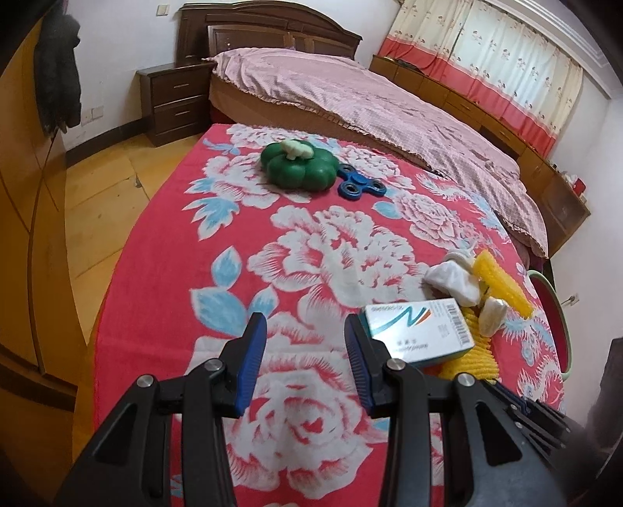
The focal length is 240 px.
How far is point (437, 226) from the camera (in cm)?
28.5
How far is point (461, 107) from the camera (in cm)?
200.4
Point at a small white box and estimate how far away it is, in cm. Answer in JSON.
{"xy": [425, 333], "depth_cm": 14.9}
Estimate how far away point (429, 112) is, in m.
1.301
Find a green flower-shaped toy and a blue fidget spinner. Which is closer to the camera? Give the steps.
Green flower-shaped toy: pixel (293, 164), depth ≈ 24.1 cm
Blue fidget spinner: pixel (351, 189), depth ≈ 27.8 cm
Depths: 24.1 < 27.8
Closer: green flower-shaped toy
